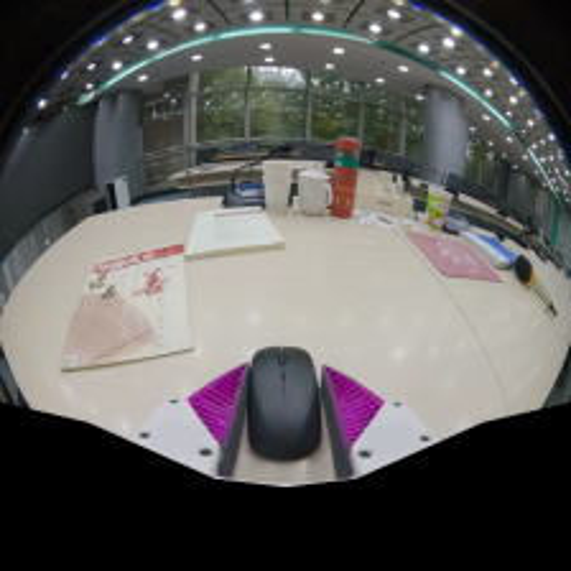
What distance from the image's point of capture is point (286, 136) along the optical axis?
4.259 metres

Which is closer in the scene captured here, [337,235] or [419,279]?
[419,279]

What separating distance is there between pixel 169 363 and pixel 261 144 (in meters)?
5.272

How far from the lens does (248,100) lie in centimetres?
360.7

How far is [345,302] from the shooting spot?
291mm

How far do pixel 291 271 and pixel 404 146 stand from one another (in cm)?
626.5

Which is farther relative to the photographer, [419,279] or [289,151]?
[289,151]

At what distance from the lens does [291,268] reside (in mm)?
354

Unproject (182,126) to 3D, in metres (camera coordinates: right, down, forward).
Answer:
(-2.355, -3.599, 3.652)

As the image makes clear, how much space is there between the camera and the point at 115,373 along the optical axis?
175 mm

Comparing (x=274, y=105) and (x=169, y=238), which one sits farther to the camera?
(x=274, y=105)

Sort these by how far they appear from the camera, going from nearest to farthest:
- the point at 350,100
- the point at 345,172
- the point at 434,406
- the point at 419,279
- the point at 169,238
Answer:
the point at 434,406
the point at 419,279
the point at 169,238
the point at 345,172
the point at 350,100

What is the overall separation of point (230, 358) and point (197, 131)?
216.24 inches

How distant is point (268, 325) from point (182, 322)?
10.5cm

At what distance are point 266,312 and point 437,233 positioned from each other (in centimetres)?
60.4

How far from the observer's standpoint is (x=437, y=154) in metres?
2.876

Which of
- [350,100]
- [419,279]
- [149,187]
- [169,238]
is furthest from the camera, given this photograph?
[149,187]

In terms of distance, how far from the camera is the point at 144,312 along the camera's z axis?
0.252m

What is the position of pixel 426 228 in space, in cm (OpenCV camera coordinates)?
(44.6, -17.9, 58.7)

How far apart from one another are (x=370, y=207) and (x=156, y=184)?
555.2 centimetres

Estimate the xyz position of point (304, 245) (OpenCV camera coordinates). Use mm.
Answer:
(36, -74, 424)

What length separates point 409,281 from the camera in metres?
0.337

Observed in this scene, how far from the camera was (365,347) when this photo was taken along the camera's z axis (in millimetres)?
228
